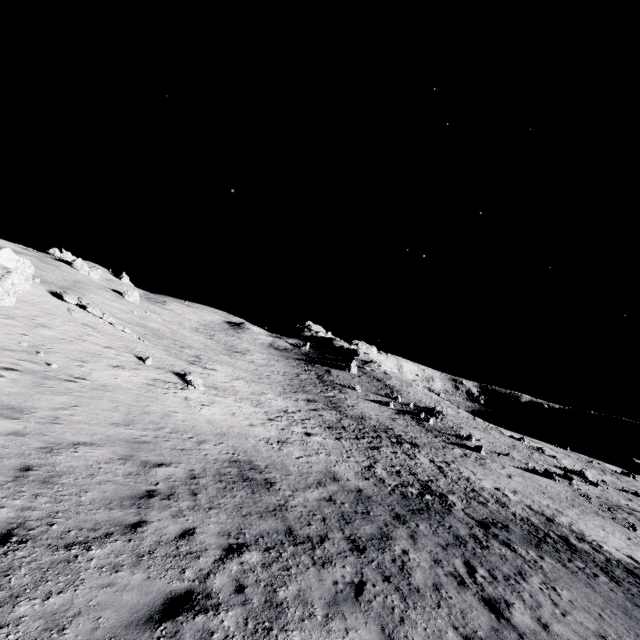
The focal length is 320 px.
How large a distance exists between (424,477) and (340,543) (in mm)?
14830

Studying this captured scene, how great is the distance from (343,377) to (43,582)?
68.7 meters

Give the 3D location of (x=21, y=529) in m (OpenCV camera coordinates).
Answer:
(-5.35, 3.76, 5.74)

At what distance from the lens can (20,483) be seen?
6.99 metres

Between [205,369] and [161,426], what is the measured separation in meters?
20.2

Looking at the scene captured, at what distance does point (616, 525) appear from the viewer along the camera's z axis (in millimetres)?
24203

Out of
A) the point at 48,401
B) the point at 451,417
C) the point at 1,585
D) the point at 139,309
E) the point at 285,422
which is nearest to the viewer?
the point at 1,585

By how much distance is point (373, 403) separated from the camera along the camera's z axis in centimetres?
5638

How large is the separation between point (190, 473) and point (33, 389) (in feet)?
23.3

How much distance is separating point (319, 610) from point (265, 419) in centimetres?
1859

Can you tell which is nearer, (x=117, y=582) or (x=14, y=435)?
(x=117, y=582)

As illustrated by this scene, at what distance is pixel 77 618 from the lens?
14.5ft

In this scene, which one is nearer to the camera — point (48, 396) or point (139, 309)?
point (48, 396)

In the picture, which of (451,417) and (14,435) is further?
(451,417)

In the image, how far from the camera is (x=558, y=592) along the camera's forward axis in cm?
1045

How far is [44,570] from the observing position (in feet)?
16.6

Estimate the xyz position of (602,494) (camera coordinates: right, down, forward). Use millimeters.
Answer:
(33078, 20432, 37469)

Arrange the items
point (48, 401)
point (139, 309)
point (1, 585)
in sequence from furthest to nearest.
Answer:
1. point (139, 309)
2. point (48, 401)
3. point (1, 585)

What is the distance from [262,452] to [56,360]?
11.5 metres

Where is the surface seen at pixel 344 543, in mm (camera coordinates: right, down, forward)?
(733, 6690, 9578)

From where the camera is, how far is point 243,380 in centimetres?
3875

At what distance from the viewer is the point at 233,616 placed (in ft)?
17.7

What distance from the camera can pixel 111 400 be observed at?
14.8m
